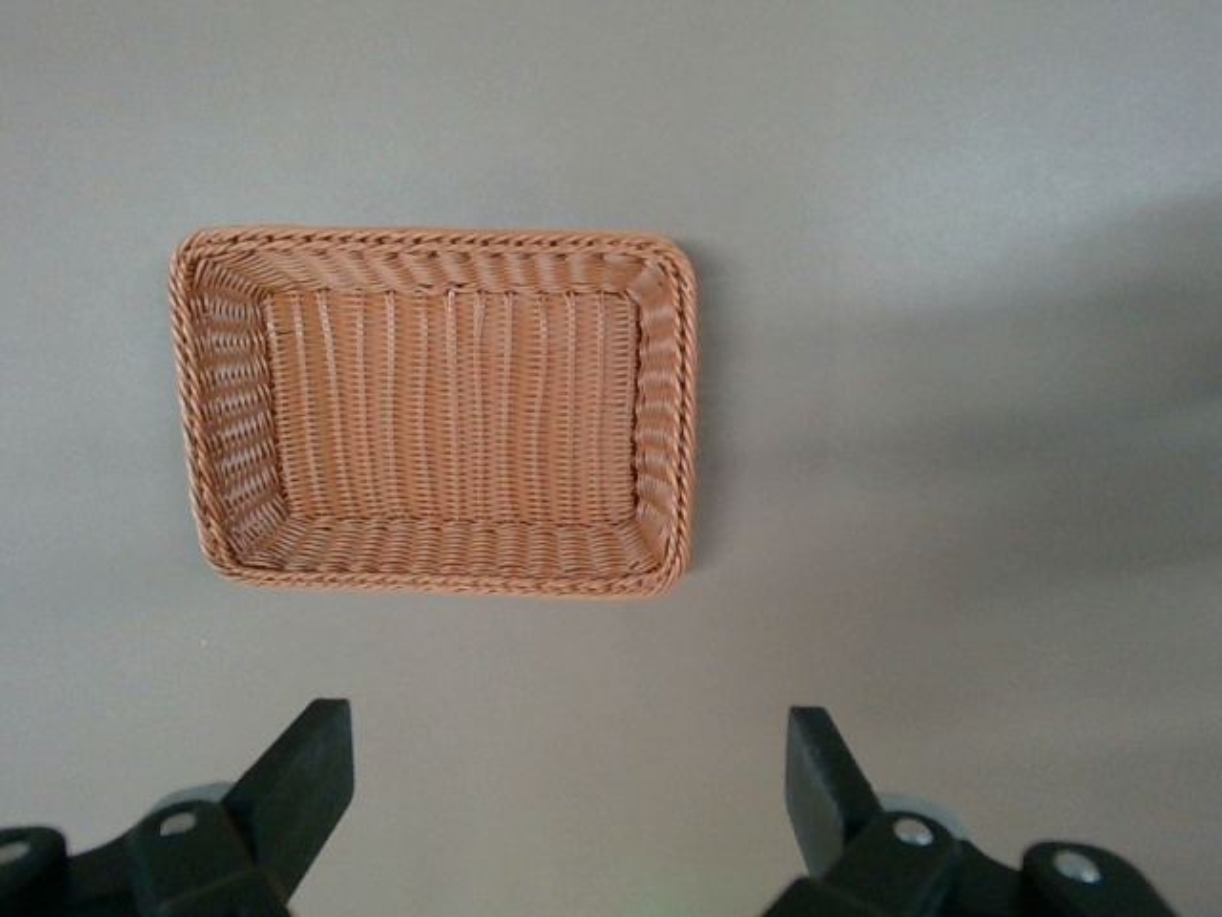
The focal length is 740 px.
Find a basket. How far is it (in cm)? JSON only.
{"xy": [426, 409], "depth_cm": 55.4}
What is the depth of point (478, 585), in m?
0.525
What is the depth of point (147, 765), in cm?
62.5
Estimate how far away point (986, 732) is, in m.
0.606
